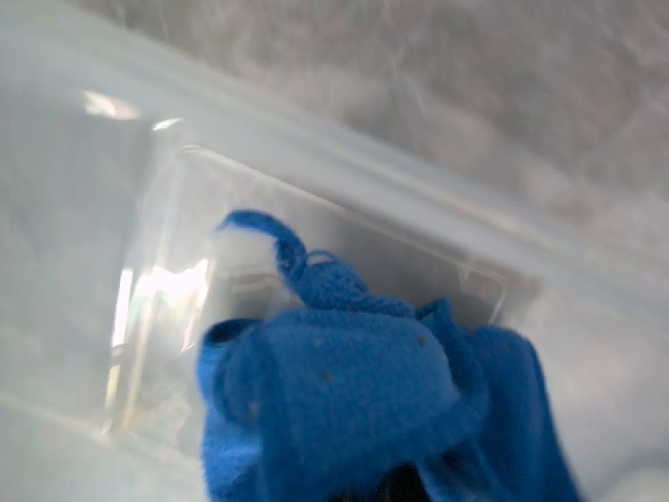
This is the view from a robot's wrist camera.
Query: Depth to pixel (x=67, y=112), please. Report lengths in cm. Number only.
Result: 11.7
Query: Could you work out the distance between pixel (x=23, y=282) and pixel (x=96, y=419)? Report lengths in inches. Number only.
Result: 2.7
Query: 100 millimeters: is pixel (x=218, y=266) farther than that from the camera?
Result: Yes
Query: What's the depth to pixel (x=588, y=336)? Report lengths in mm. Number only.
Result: 109
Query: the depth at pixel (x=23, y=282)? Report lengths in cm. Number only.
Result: 13.8
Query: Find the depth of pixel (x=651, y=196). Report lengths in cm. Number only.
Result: 9.4
